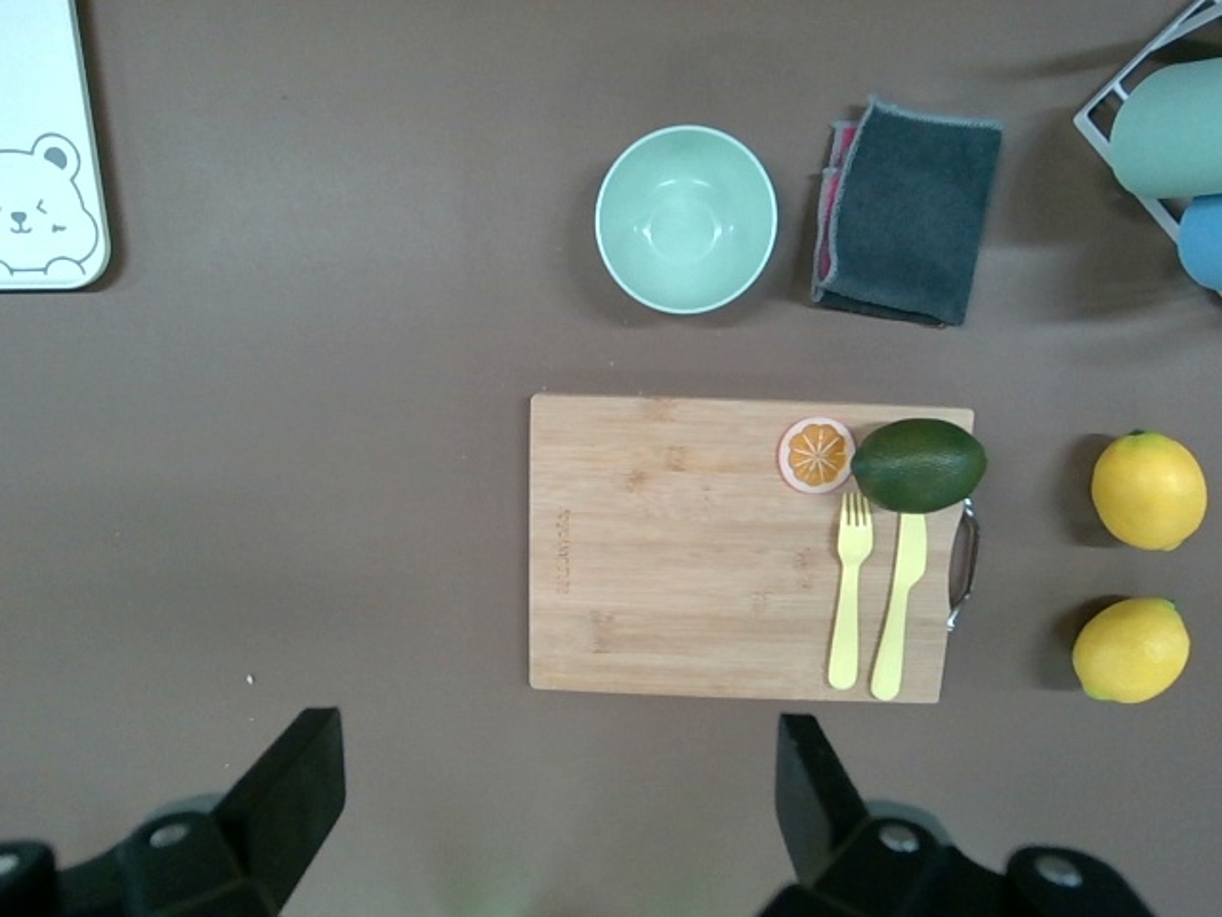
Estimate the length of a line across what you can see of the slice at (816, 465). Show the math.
Actual size ≈ 5.7 cm
Edges: (816, 417), (816, 493)
Size in the image = 493 − 417 = 76 px
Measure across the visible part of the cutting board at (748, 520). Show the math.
Actual size ≈ 23.5 cm
Edges: (743, 696), (752, 401)
Size in the image = √((752 − 743)² + (696 − 401)²) = 295 px
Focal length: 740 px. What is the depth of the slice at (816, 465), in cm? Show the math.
Distance = focal length × actual size / size in the image = 740 × 5.7 / 76 = 55.5 cm
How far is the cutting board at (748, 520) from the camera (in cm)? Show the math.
Distance = focal length × actual size / size in the image = 740 × 23.5 / 295 = 58.9 cm
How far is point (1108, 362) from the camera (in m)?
0.543
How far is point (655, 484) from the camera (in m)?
0.558
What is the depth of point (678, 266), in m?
0.530
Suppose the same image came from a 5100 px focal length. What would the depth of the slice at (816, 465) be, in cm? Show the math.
Distance = focal length × actual size / size in the image = 5100 × 5.7 / 76 = 382.5 cm
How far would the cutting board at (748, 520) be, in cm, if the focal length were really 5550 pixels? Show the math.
Distance = focal length × actual size / size in the image = 5550 × 23.5 / 295 = 442.1 cm
